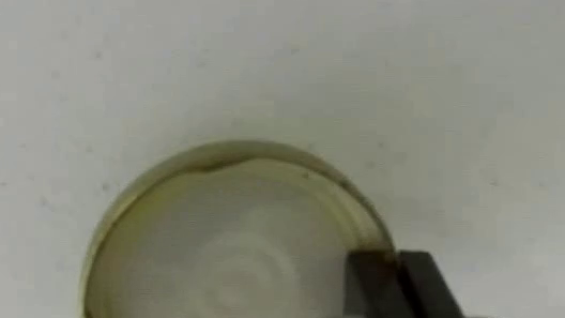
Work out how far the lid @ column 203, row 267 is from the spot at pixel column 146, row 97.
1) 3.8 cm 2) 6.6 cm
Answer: 1
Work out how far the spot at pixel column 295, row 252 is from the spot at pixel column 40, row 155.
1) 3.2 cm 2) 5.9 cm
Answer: 2
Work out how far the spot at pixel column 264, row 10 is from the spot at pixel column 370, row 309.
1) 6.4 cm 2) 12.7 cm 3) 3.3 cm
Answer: 1
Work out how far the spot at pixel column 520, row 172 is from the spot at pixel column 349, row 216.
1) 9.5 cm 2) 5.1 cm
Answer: 2
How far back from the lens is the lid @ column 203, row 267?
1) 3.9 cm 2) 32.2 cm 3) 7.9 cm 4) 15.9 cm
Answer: 4
